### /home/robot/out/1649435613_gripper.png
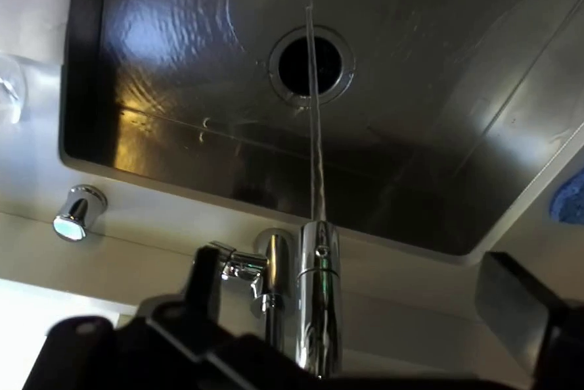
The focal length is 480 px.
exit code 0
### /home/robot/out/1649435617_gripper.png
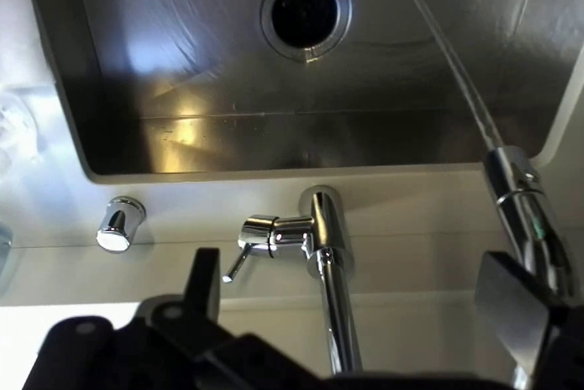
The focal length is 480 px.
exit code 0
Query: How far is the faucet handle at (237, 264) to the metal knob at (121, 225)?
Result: 5.8 inches
